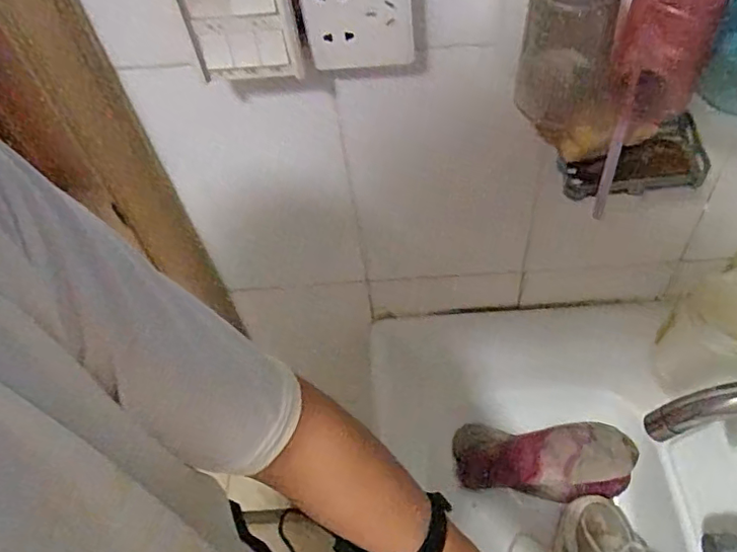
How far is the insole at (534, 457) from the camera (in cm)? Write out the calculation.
Edge pixels: (454, 464), (637, 461)
Actual size ≈ 25.0 cm
Apparent size = √((637 - 454)² + (464 - 461)²) = 183 px
Focal length ≈ 590 px
Depth = focal length · actual size / apparent size = 590 · 25.0 / 183 = 80.6 cm
